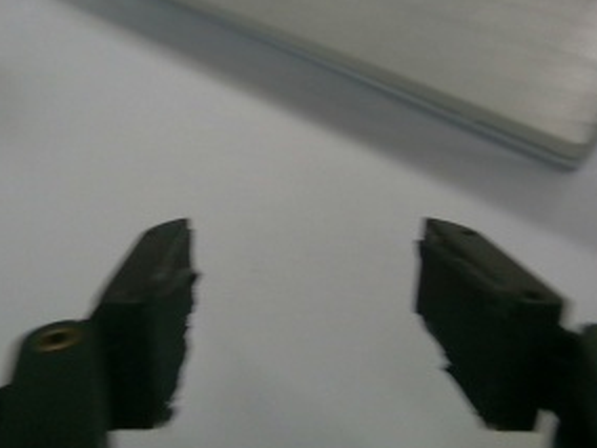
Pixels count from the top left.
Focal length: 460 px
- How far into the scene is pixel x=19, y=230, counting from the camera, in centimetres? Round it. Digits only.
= 22
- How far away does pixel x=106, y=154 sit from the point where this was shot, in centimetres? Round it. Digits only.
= 25
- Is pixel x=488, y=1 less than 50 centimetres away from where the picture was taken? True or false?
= True.
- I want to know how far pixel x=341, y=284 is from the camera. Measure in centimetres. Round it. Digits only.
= 20
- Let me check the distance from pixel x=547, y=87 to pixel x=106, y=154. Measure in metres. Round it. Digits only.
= 0.24
